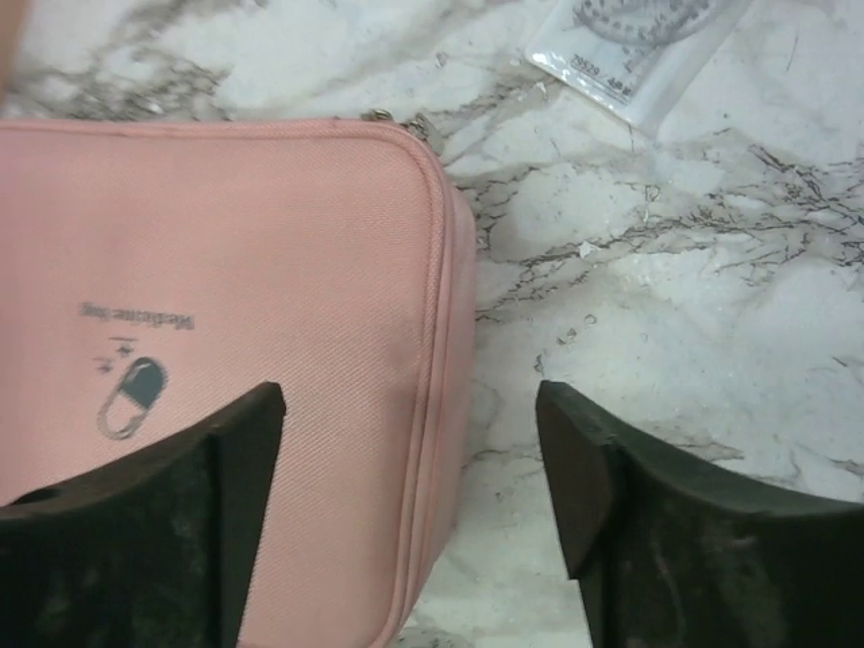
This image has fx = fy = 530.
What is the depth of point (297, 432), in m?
0.21
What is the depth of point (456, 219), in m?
0.21
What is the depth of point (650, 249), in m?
0.27
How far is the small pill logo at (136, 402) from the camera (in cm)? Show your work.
Physical span ≈ 1.9 cm
Edges: (114, 387), (149, 411)
Span in pixels = √((149 - 114)² + (411 - 387)²) = 42 px
Depth = focal length × physical span / span in pixels = 530 × 1.9 / 42 = 24.0 cm
